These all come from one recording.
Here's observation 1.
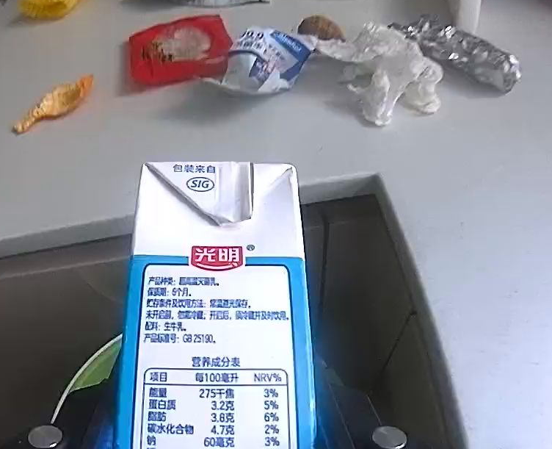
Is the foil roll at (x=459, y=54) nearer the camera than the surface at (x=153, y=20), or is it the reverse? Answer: The foil roll at (x=459, y=54).
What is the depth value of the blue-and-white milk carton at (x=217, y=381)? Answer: 8.5 cm.
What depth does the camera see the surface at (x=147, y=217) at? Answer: 10.3 cm.
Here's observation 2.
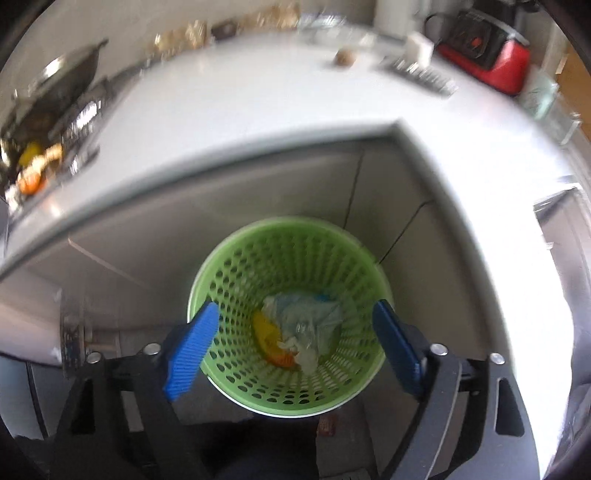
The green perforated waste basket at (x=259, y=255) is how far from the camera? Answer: 36.7 cm.
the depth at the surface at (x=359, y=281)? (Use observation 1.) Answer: 37.7 cm.
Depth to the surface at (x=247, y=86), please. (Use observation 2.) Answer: 23.2 cm.
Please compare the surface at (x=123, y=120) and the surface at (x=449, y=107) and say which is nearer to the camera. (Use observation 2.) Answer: The surface at (x=449, y=107).
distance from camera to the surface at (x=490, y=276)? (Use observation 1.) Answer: 22.9 cm.
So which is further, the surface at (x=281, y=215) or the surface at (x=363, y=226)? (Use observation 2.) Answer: The surface at (x=363, y=226).
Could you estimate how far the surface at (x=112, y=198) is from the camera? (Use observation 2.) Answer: 18.4 cm.
